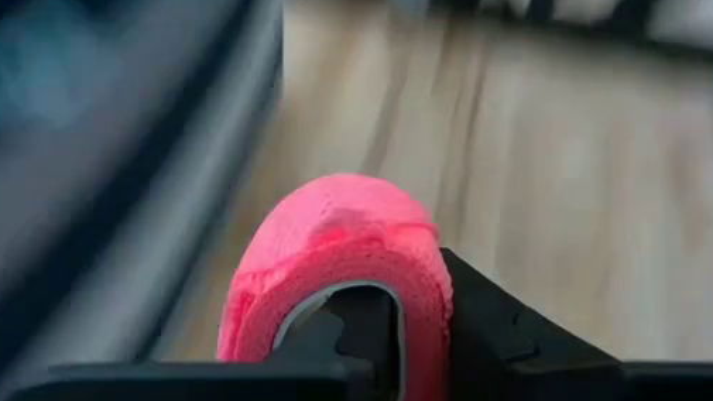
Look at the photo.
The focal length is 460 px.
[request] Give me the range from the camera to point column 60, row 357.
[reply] Point column 60, row 357 sits 19.9 centimetres from the camera.
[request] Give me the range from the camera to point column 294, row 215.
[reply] Point column 294, row 215 sits 9.4 centimetres from the camera.
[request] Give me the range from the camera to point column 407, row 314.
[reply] Point column 407, row 314 sits 8.0 centimetres from the camera.
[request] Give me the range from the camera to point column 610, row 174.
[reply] Point column 610, row 174 sits 42.9 centimetres from the camera.
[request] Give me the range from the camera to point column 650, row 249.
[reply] Point column 650, row 249 sits 39.0 centimetres from the camera.
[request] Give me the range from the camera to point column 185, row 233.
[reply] Point column 185, row 233 sits 29.1 centimetres from the camera.
